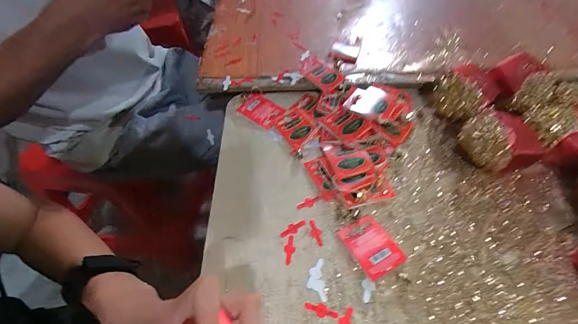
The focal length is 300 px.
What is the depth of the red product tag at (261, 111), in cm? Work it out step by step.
Edge pixels: (242, 95), (280, 119)
Real span: about 6.3 cm
Apparent span = sqrt((280 - 242)^2 + (119 - 95)^2) = 45 px
Distance = focal length * real span / apparent span = 300 * 6.3 / 45 = 42.0 cm
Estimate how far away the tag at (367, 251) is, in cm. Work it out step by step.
Edge pixels: (353, 222), (390, 270)
Real span: about 6.2 cm
Apparent span = sqrt((390 - 353)^2 + (270 - 222)^2) = 61 px
Distance = focal length * real span / apparent span = 300 * 6.2 / 61 = 30.5 cm
